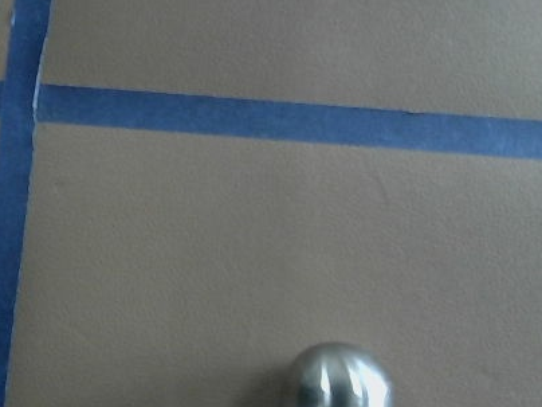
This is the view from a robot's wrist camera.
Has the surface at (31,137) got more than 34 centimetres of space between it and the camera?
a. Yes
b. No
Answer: b.
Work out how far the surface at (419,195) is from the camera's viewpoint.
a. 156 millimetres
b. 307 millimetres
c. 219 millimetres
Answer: a.
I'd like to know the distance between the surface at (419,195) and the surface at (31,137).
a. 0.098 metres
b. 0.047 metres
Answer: a.
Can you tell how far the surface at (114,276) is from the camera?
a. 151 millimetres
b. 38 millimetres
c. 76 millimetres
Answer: a.
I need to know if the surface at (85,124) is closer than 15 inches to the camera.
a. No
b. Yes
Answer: b.
